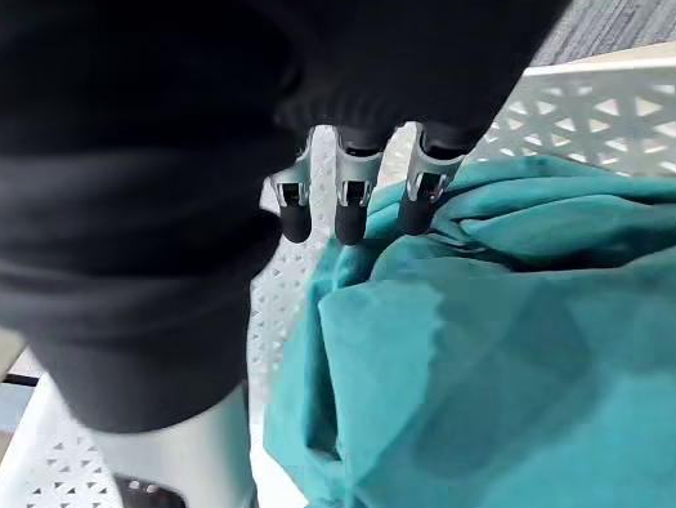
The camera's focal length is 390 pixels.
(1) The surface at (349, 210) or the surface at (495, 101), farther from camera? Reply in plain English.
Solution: the surface at (349, 210)
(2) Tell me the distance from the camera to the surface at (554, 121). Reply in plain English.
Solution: Around 160mm.
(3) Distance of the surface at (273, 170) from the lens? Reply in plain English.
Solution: Somewhere near 61mm.
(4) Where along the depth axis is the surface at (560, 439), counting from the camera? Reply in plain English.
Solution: About 140mm from the camera.
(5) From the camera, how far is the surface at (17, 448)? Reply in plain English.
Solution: Maybe 177mm.
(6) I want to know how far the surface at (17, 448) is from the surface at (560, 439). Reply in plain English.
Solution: I get 236mm.
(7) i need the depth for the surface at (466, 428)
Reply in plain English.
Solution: I'd estimate 140mm.
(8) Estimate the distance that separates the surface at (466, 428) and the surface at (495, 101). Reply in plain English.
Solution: Approximately 112mm.
